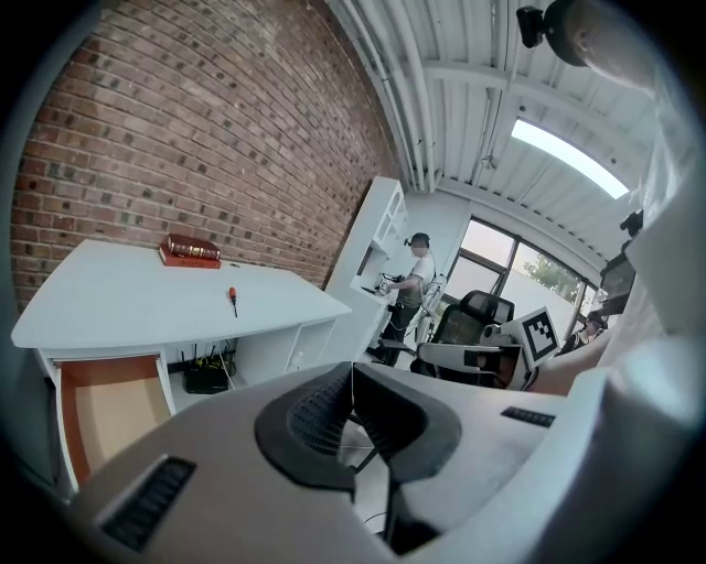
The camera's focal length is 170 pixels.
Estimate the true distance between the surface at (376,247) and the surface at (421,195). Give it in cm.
roughly 160.9 centimetres
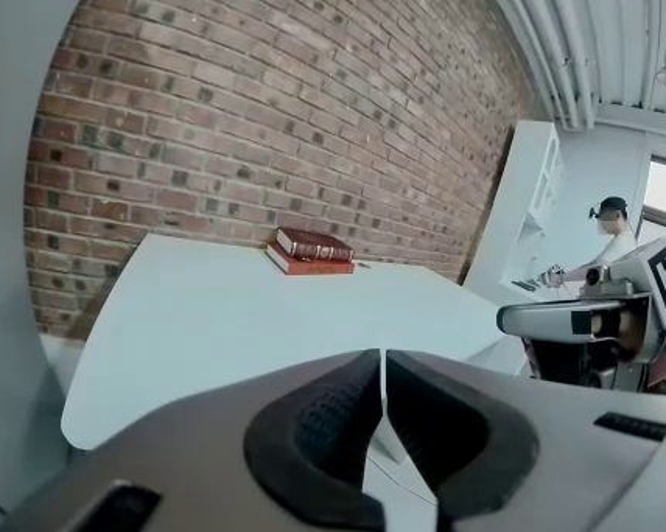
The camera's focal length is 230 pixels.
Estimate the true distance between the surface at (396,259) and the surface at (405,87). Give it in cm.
roughly 79.6 centimetres
